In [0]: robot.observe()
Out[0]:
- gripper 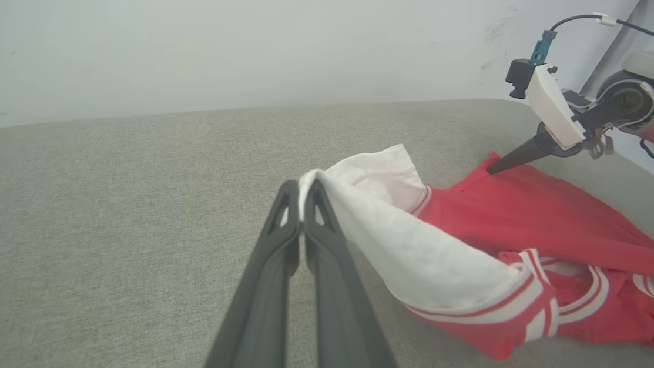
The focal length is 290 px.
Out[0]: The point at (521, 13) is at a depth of 71 centimetres.
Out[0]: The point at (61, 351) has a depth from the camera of 17 centimetres.
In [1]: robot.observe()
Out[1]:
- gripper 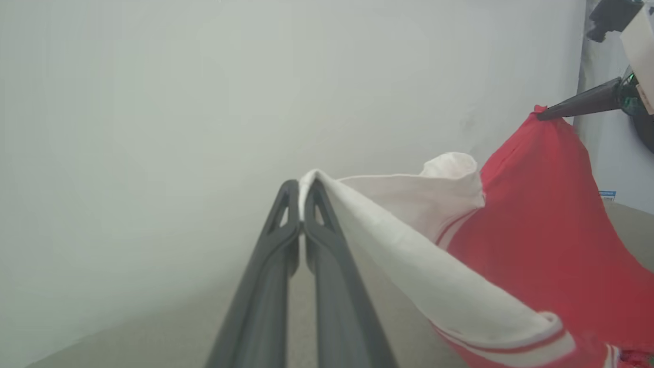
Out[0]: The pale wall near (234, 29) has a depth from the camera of 51 centimetres.
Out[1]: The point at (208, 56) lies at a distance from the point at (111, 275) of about 49 centimetres.
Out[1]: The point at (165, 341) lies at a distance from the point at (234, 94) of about 43 centimetres.
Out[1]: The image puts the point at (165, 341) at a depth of 40 centimetres.
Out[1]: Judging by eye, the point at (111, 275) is 58 centimetres from the camera.
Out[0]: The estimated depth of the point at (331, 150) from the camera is 36 centimetres.
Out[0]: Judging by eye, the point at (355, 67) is 65 centimetres from the camera.
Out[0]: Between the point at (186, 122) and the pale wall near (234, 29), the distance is 24 centimetres.
